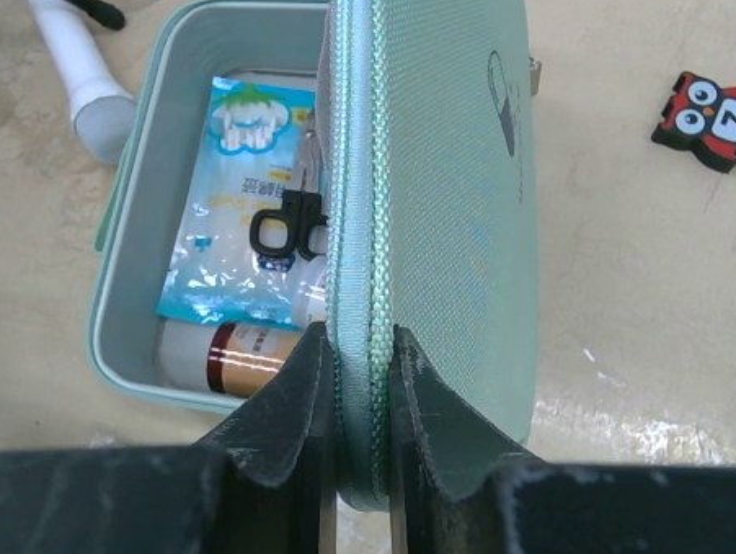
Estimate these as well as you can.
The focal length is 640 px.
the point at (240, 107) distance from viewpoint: 44 cm.
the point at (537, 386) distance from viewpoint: 39 cm.
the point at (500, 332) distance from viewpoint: 20 cm.
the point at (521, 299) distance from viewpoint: 23 cm.
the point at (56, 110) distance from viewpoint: 50 cm.
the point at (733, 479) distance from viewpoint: 3 cm.
